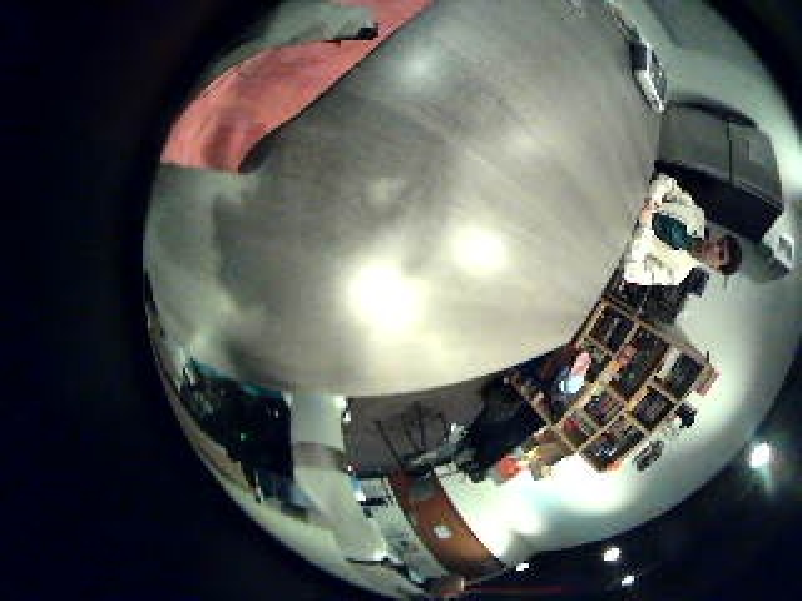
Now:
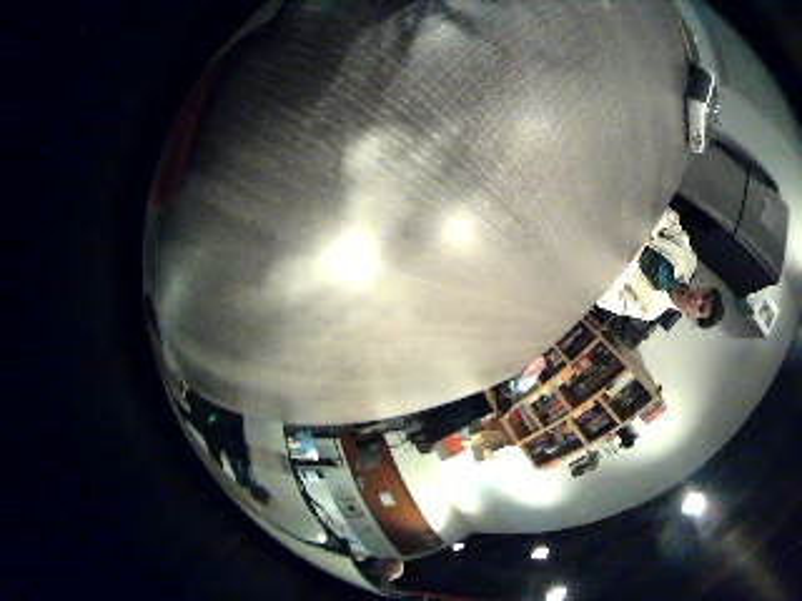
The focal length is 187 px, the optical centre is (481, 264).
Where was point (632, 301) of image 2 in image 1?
[658, 270]
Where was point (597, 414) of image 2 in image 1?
[652, 400]
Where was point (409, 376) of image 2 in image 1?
[493, 291]
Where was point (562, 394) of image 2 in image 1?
[613, 389]
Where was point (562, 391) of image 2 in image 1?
[613, 386]
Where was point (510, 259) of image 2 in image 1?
[547, 177]
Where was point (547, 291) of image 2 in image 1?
[576, 216]
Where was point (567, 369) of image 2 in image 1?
[613, 362]
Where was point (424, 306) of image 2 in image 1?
[508, 203]
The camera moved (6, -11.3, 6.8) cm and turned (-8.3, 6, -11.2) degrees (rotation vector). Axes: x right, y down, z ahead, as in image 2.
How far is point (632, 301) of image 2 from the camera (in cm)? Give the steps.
Match in image 1: (658, 270)
Lens distortion: too large to triangulate
Depth ≈ 78.4 cm
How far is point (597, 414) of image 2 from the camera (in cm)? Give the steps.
Match in image 1: (652, 400)
Lens distortion: too large to triangulate
Depth ≈ 127.1 cm
